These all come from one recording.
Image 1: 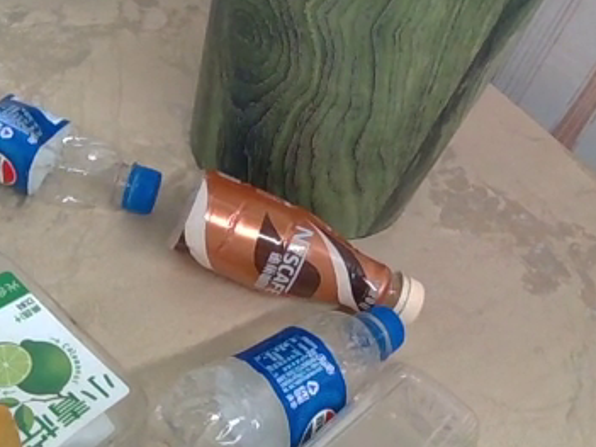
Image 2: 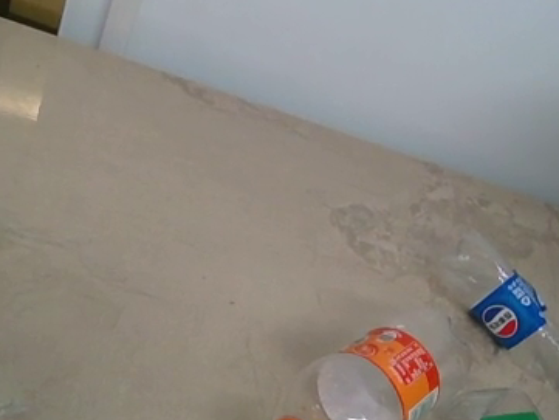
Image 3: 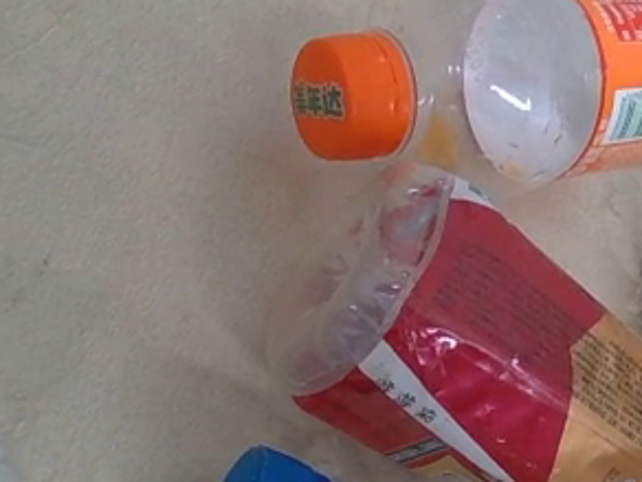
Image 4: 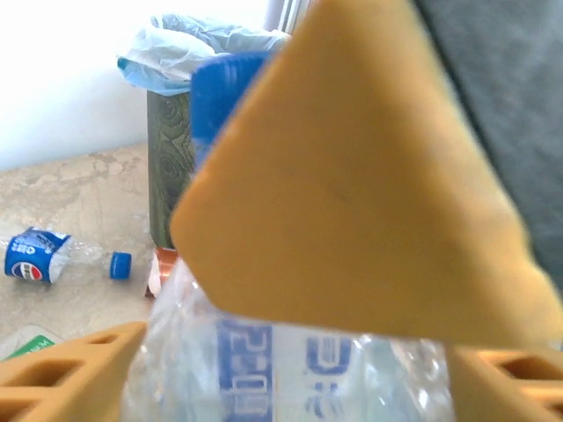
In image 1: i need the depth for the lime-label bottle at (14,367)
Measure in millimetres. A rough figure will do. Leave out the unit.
311

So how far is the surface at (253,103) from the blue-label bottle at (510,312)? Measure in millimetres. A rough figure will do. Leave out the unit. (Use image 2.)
304

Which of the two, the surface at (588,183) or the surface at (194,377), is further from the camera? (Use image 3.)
surface at (588,183)

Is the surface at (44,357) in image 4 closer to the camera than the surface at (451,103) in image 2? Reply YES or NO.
YES

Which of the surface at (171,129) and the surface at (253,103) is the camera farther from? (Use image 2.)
surface at (253,103)

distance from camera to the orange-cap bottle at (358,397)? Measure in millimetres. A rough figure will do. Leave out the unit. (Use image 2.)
317

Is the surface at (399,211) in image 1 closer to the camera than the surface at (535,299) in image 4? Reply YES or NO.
NO

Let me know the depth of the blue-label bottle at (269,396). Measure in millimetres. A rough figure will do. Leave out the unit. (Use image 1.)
320

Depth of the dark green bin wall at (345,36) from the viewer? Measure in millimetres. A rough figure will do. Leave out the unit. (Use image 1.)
360

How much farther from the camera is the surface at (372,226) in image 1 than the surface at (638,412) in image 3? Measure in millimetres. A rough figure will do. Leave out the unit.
301

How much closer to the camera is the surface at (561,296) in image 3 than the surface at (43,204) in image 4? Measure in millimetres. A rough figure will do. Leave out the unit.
275

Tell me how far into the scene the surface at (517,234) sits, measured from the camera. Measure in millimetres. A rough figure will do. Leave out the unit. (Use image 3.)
193

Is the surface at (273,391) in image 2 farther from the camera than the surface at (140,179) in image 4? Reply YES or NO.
NO

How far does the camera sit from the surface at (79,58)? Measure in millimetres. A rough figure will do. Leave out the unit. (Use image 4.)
525

